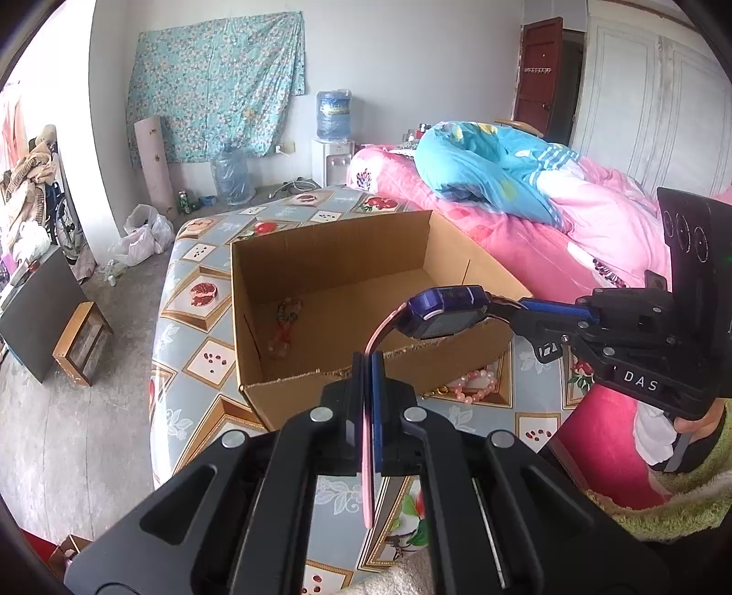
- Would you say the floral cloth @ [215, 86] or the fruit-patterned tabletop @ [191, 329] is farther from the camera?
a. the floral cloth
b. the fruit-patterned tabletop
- a
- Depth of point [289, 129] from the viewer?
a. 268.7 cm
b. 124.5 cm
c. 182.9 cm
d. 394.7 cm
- c
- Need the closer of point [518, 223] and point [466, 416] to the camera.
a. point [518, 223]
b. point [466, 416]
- b
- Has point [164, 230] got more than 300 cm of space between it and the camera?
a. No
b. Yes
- a
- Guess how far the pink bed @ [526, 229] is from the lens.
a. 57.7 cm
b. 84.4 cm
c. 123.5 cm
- a
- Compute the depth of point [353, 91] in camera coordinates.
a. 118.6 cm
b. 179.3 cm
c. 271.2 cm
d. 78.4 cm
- b
